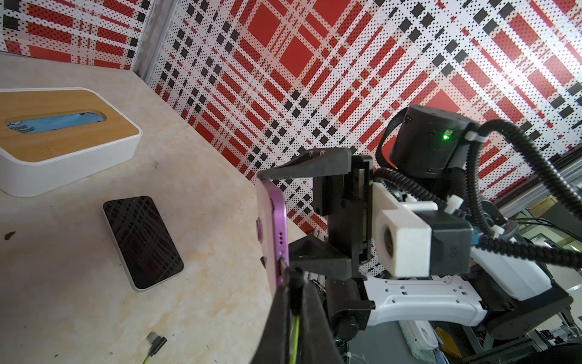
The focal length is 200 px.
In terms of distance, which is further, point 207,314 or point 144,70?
point 144,70

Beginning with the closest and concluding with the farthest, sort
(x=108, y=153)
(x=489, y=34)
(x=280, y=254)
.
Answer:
(x=280, y=254) → (x=108, y=153) → (x=489, y=34)

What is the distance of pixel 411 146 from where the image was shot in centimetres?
21.4

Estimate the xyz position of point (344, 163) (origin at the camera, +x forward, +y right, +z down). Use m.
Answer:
(0.174, 0.042, -0.013)

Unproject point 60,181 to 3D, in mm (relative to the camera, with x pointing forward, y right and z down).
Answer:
(295, -338, 2)

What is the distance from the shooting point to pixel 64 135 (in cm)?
29.3

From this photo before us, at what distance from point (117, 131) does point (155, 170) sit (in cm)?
9.8

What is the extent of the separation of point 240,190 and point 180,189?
164mm

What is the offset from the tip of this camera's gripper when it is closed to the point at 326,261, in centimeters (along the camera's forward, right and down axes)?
(9.0, 2.9, 1.8)

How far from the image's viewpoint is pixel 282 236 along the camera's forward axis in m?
0.11

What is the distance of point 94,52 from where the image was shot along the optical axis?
529mm

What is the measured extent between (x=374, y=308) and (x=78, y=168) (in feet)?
1.66

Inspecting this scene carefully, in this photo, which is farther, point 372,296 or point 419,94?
point 419,94

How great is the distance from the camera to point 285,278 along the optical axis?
0.298ft

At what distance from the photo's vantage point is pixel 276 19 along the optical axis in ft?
1.75

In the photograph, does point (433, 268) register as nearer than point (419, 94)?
Yes

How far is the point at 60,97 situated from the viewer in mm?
326

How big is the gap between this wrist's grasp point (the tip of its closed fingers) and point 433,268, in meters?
0.08

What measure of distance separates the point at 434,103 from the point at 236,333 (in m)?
0.63

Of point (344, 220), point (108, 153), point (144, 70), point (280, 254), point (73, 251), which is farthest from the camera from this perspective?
point (144, 70)

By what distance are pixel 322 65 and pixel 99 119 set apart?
48.8cm

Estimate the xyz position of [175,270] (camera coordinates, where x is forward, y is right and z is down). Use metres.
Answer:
(0.324, -0.188, 0.134)

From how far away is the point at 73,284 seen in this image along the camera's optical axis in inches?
9.73

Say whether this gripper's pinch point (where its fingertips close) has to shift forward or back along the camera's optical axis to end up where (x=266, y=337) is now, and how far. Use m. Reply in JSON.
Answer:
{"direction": "back", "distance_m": 0.031}

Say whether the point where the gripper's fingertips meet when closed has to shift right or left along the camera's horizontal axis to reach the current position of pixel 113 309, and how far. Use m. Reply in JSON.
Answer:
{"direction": "left", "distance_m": 0.226}

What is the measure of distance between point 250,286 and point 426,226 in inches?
14.45

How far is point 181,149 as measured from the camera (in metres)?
0.53
